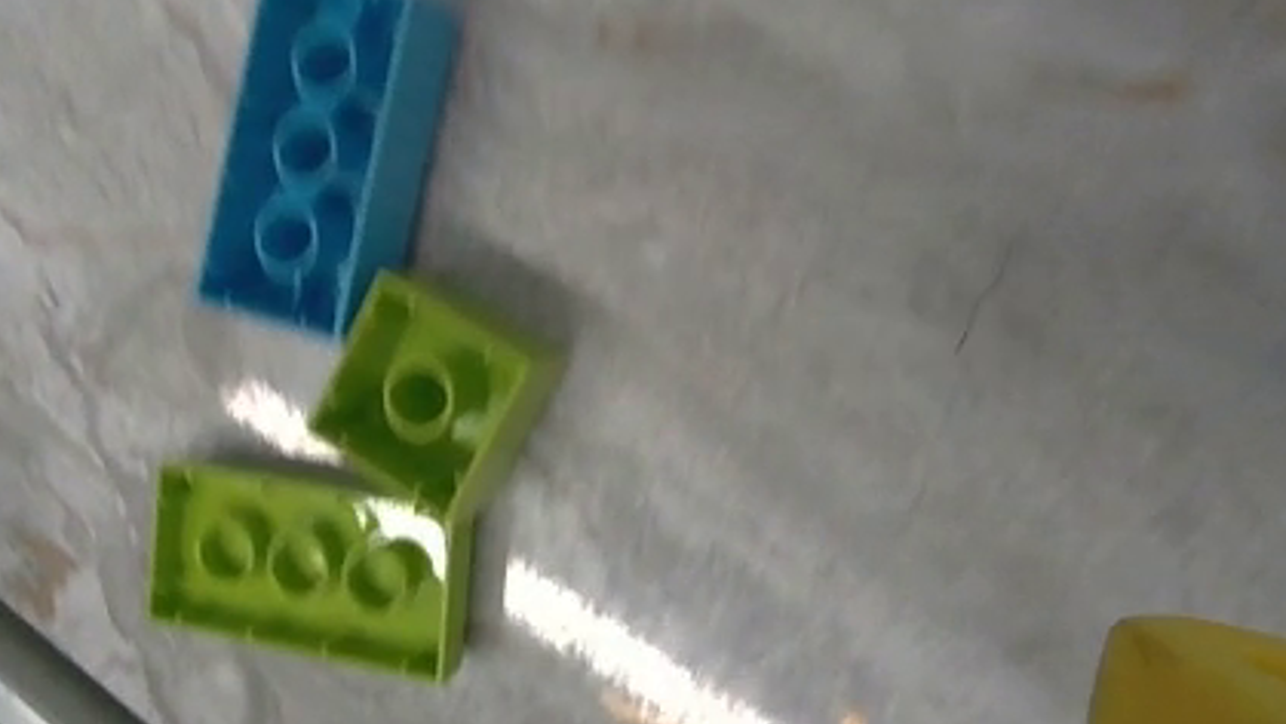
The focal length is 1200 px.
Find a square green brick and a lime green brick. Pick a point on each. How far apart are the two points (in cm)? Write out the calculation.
Square green brick: at (434, 400), depth ≈ 21.1 cm
Lime green brick: at (326, 569), depth ≈ 22.1 cm
Offset across the image ≈ 3.9 cm
Depth offset = 22.1 − 21.1 = 1.0 cm
Total distance = √(offset across the image² + depth offset²) = √(3.9² + 1.0²) = 4.0 cm
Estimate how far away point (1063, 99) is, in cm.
19.1
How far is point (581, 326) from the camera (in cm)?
21.8
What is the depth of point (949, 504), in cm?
19.5
